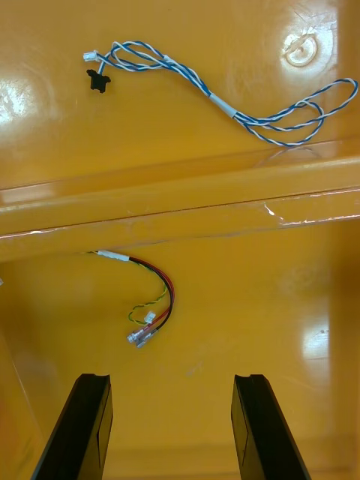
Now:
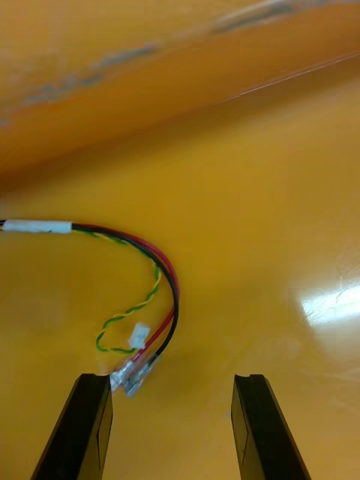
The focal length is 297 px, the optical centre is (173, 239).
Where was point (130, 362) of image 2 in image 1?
[142, 330]
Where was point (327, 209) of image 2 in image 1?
[256, 275]
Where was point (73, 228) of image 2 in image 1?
[129, 259]
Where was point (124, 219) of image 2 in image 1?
[154, 260]
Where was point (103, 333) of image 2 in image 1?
[132, 312]
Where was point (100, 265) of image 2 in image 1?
[138, 279]
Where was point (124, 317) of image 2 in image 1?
[144, 306]
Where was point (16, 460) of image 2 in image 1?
[71, 367]
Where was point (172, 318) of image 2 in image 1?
[167, 312]
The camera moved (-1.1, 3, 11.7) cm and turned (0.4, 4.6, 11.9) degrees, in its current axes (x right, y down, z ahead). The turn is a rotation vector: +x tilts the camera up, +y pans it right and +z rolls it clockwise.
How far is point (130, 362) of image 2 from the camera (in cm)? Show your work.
Same point in image 1: (142, 330)
Lens distortion: small
Corrected for the turn = (142, 330) rotated by (-0.4, -4.6, -11.9) degrees = (138, 340)
Shift in y = 340 - 362 = -22 px
Pixels from centre = 340 - 239 = 101 px
Depth = (focal length * move down - pixels from centre * move ahead) / shift = (297 * 3 - 101 * 11.7) / (-22) = (891 - 1181.7) / (-22) = -290.7 / (-22) = 13.2 cm
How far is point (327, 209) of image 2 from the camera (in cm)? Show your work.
Same point in image 1: (256, 275)
Lens distortion: small
Corrected for the turn = (256, 275) rotated by (-0.4, -4.6, -11.9) degrees = (237, 261)
Shift in x = 237 - 327 = -90 px
Pixels from centre = 237 - 173 = 64 px
Depth = (focal length * move right - pixels from centre * move ahead) / shift = (297 * (-1.1) - 64 * 11.7) / (-90) = (-326.7 - 748.8) / (-90) = -1075.5 / (-90) = 11.9 cm
